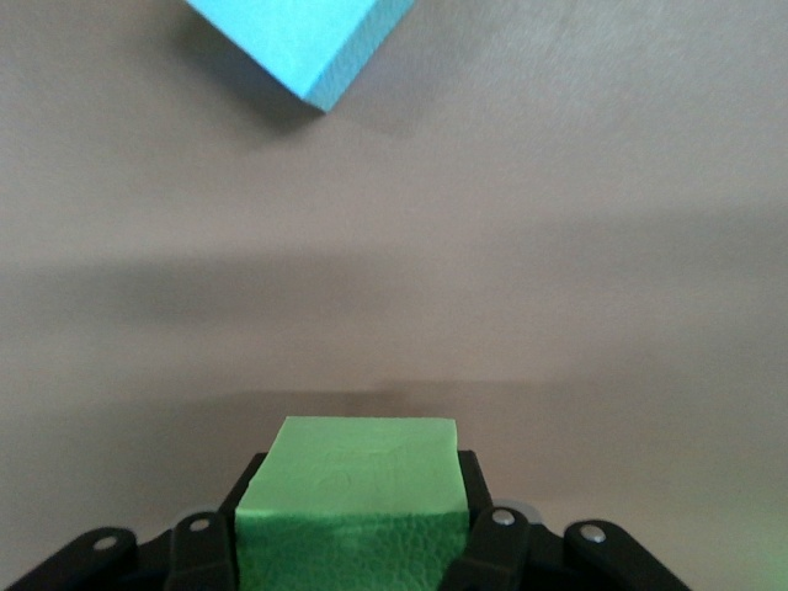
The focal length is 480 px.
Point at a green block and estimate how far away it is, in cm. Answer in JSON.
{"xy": [353, 505], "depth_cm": 11.9}
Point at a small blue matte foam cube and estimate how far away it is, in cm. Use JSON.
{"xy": [313, 43], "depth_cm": 12.9}
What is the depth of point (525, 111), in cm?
19.1
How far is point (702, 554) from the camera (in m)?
0.244
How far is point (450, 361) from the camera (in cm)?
22.0
